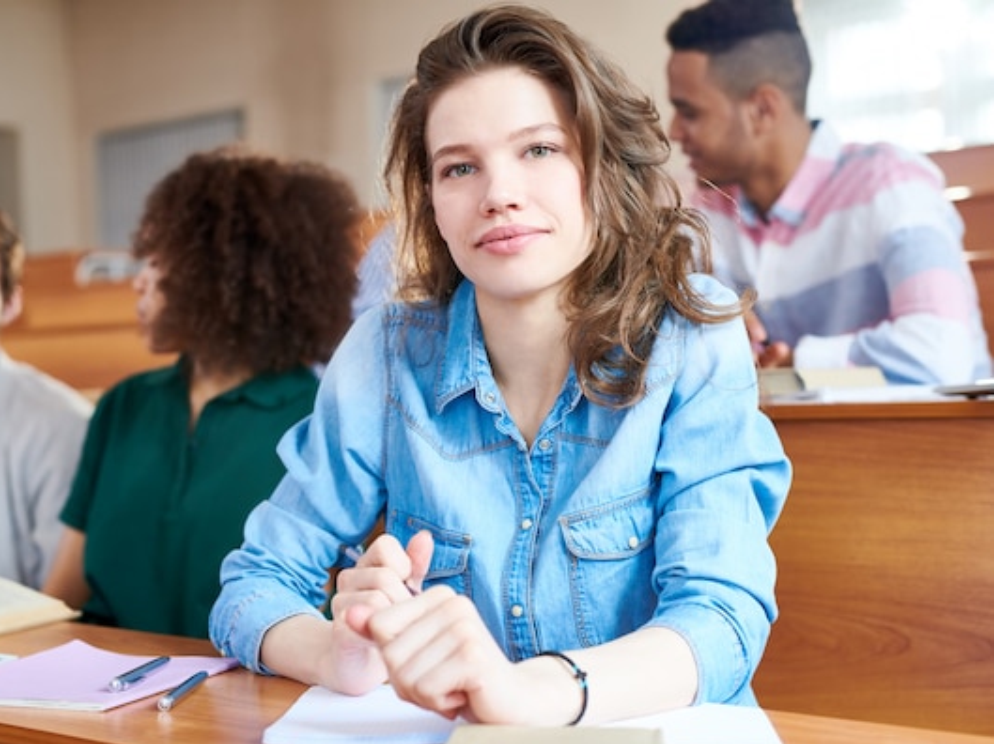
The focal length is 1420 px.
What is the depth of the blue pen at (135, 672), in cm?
123.4
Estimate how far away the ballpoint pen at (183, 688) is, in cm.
119.4
